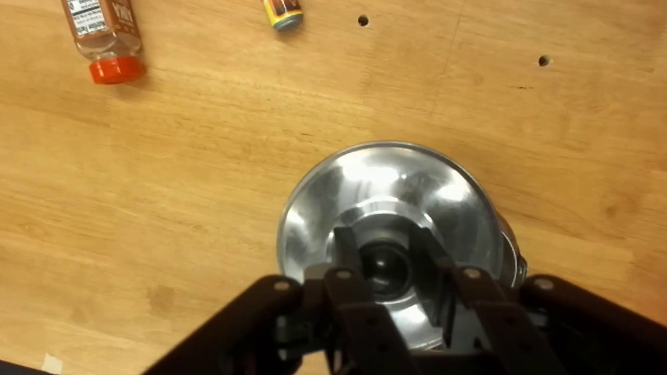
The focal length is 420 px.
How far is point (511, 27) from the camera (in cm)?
36.2
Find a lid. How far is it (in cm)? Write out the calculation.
Position in the image: (118, 70)
Edge pixels: (91, 74), (142, 66)
Apparent size = √((142 - 91)² + (74 - 66)²) = 52 px
Physical size ≈ 4.3 cm
Distance from the camera = focal length × physical size / apparent size = 420 × 4.3 / 52 = 34.7 cm
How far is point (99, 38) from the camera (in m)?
0.362
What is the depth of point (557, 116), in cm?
37.5
